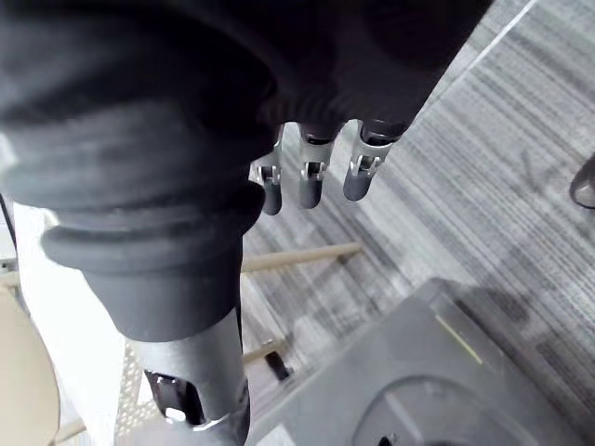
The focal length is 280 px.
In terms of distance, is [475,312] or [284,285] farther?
[284,285]

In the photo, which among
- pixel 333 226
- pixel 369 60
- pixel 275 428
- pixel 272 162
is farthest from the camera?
pixel 333 226

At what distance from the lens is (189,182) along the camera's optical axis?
0.152 feet

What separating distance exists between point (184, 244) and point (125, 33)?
0.03 meters

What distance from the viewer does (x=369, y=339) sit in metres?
0.35

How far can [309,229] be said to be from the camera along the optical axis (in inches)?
30.22

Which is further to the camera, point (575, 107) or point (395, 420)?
point (575, 107)

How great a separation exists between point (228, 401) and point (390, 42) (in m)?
0.09

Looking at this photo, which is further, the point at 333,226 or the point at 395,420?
the point at 333,226

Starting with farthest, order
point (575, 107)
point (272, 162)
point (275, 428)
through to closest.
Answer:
point (575, 107) > point (275, 428) > point (272, 162)

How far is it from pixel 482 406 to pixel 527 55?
0.56 meters

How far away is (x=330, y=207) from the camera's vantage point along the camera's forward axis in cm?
72.1

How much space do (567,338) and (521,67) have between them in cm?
47.1

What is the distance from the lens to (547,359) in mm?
495

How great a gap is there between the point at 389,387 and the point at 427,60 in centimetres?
31.5

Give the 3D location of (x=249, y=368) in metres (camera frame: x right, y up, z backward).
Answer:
(-0.123, -0.404, -0.839)

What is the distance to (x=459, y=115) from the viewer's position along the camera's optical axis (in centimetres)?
53.4

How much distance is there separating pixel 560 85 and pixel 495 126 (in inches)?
3.96

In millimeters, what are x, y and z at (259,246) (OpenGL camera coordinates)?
(-98, -43, -889)

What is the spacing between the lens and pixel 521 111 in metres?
0.48

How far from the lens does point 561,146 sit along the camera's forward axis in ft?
1.49

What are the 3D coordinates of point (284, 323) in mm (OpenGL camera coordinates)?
(-18, -279, -864)

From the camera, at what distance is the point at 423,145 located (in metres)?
0.58
